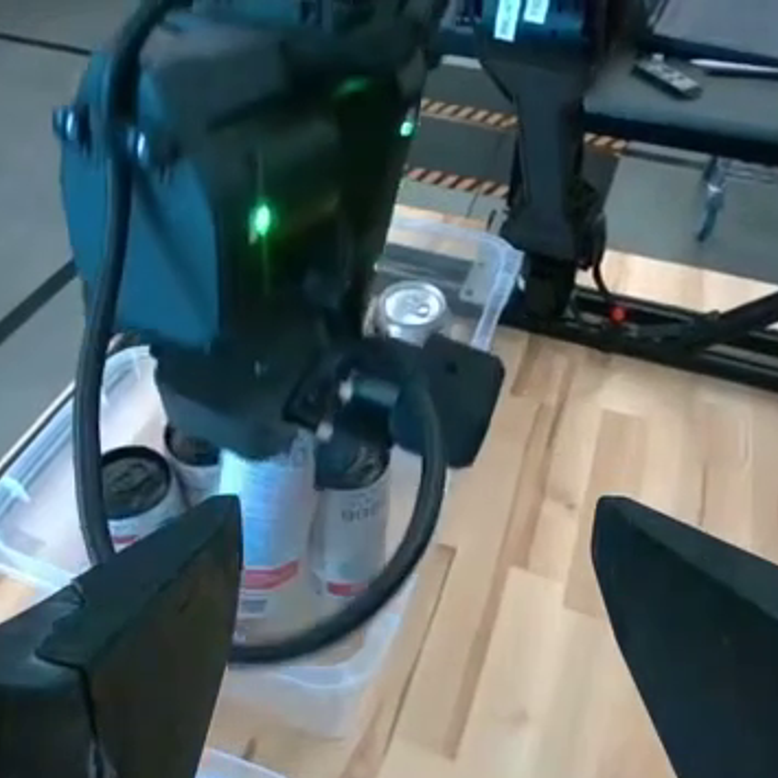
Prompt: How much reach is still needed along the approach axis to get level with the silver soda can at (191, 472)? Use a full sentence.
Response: Along where the gripper points, the separation between its tips and the silver soda can at (191, 472) is 30.1cm.

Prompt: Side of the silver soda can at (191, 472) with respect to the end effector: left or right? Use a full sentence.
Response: Aligning the TCP with the silver soda can at (191, 472) requires a shift to the left.

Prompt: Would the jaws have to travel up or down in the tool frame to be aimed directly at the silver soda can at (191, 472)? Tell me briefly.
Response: The gripper should go down.

